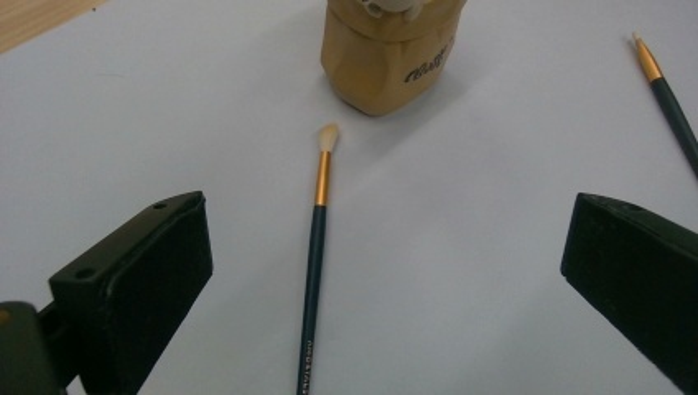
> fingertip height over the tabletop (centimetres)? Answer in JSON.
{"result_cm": 9}
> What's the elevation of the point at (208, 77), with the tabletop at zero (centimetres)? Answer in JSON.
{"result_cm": 0}
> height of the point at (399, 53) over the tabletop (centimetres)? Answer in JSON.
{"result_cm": 5}
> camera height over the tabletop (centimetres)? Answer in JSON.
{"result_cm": 20}
